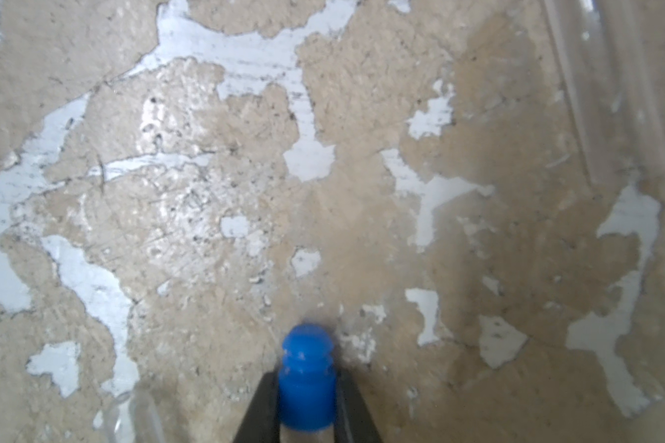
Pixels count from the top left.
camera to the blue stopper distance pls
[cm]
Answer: 8.5 cm
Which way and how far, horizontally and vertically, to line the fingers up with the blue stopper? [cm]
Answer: 0.0 cm to the right / 1.3 cm up
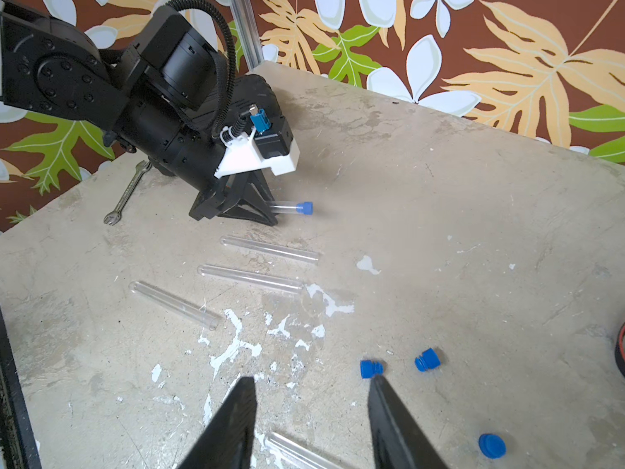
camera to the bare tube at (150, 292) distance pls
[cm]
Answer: 38.1 cm
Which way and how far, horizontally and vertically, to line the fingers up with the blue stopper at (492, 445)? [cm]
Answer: 14.6 cm to the right / 15.6 cm down
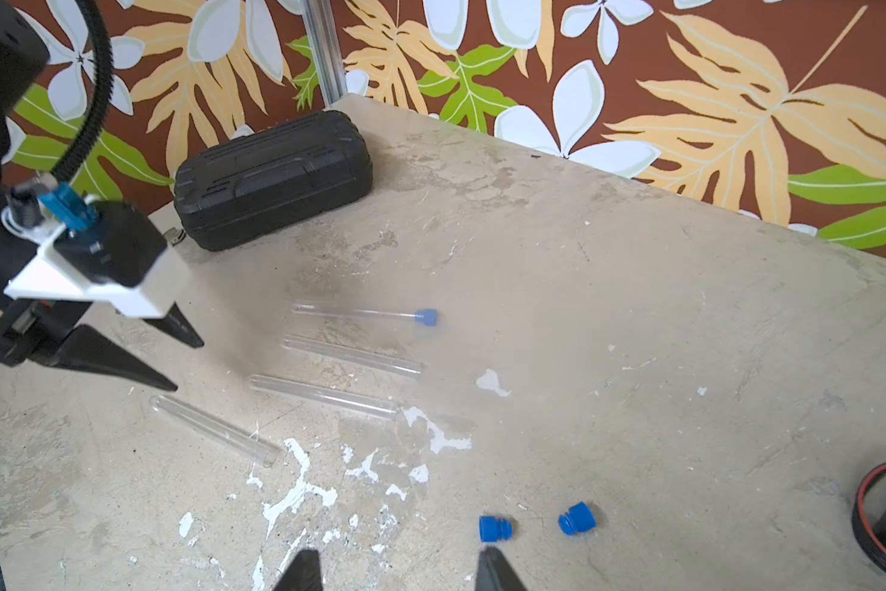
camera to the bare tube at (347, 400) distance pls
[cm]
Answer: 36.2 cm
